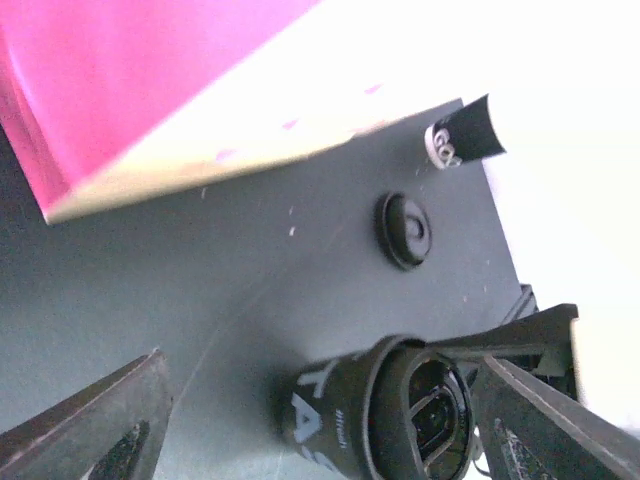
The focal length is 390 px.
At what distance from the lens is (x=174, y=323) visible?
0.229m

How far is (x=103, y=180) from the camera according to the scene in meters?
0.158

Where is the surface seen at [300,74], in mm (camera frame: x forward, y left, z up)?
(113, 6, 49)

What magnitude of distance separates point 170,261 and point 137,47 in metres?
0.145

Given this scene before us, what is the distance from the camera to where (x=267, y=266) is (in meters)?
0.289

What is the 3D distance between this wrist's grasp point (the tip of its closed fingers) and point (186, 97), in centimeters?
8.3

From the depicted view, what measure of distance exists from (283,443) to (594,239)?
647 mm

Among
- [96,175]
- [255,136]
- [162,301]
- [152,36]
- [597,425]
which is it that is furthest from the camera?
[162,301]

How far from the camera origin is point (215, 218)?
266 mm

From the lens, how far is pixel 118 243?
0.709 ft

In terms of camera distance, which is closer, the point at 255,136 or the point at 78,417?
the point at 78,417

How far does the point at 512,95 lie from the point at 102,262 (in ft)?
1.491

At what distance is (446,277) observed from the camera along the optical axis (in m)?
0.492

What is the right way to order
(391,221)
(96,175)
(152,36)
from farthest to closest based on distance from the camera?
(391,221), (96,175), (152,36)

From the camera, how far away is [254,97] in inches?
4.76

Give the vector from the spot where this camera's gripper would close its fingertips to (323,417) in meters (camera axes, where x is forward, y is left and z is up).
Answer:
(0.116, -0.001, -0.061)

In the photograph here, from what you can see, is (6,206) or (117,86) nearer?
(117,86)

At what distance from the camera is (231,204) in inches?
10.95

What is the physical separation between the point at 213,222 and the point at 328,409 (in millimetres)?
139

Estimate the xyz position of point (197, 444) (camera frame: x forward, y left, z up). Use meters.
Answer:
(0.223, 0.070, -0.115)

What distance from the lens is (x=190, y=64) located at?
0.341ft

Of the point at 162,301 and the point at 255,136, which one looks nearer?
the point at 255,136

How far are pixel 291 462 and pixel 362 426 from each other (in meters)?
0.111

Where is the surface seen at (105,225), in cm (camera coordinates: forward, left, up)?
(21.3, 11.7, 0.9)

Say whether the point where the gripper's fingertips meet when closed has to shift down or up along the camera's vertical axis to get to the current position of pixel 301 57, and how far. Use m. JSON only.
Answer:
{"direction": "up", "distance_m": 0.081}

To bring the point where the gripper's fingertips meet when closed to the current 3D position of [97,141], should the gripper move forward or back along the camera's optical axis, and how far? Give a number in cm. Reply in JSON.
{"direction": "forward", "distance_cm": 4.4}

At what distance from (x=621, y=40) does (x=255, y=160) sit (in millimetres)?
637
